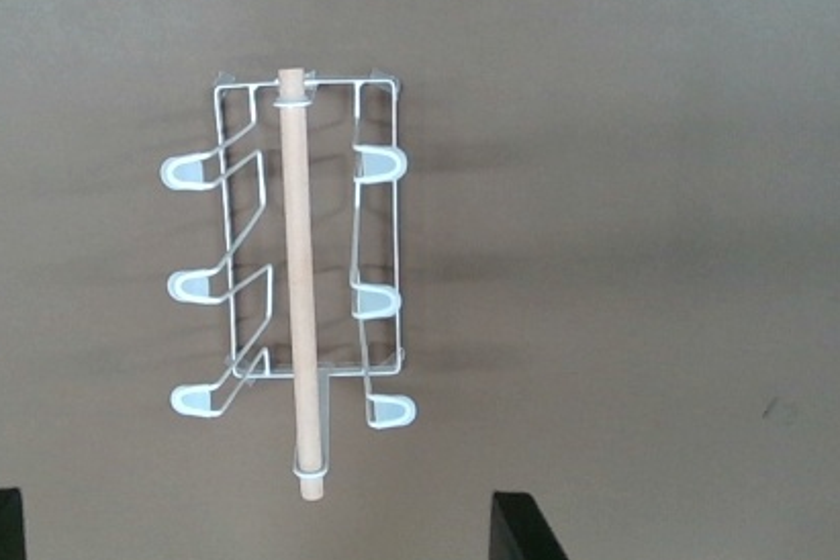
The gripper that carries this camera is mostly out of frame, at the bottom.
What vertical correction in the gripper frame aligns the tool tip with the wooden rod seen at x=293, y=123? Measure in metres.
up: 0.100 metres

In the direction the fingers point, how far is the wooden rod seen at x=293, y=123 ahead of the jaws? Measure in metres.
~0.261 metres

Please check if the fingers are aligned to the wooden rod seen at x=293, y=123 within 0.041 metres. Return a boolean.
false

